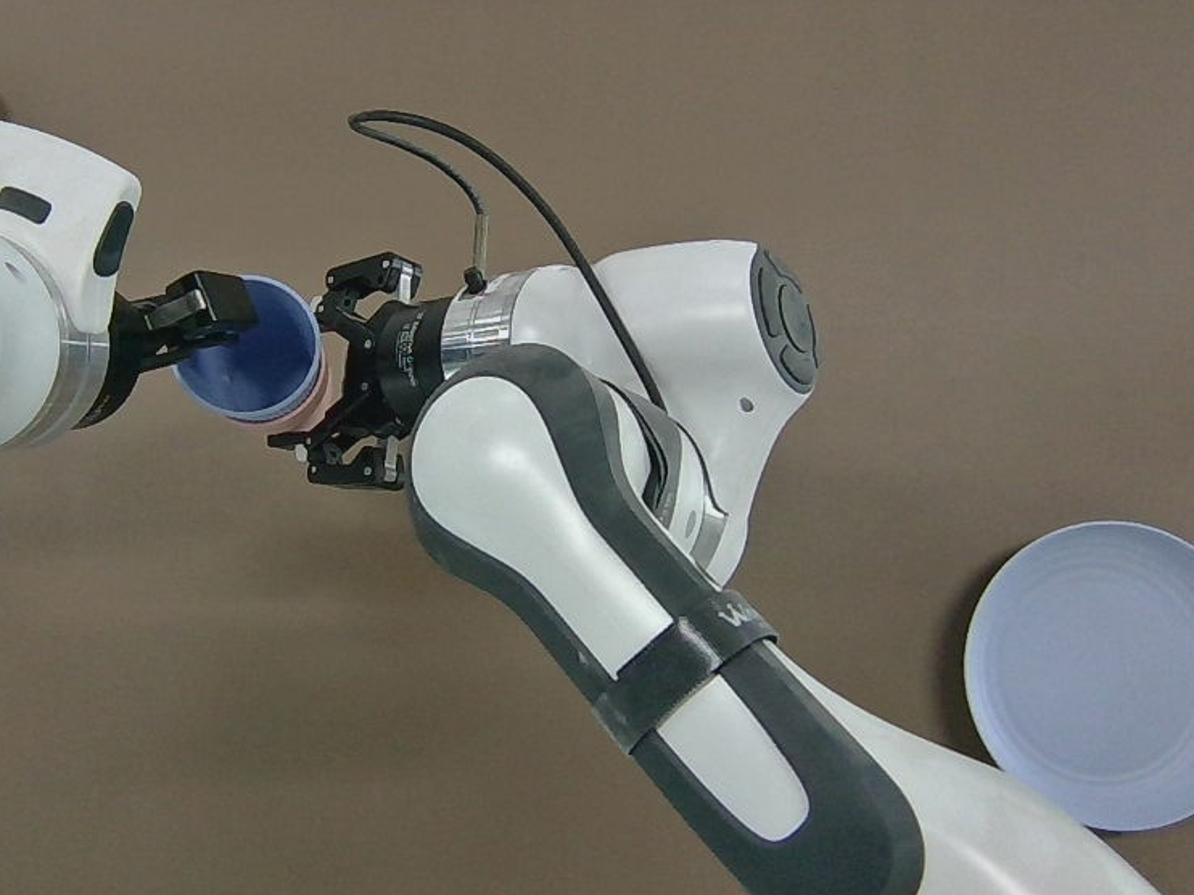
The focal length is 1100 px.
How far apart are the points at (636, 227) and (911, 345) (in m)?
0.236
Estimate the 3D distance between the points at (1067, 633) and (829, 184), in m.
0.391
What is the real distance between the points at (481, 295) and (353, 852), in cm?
46.5
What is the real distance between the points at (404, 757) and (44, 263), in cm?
53.0
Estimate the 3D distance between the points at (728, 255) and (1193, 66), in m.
0.650
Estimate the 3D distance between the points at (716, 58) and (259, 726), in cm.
64.0
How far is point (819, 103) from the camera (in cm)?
88.8
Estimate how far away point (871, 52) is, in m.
0.890
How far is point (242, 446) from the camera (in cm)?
85.6
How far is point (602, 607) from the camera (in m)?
0.395
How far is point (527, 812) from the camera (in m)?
0.826
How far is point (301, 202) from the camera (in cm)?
88.0
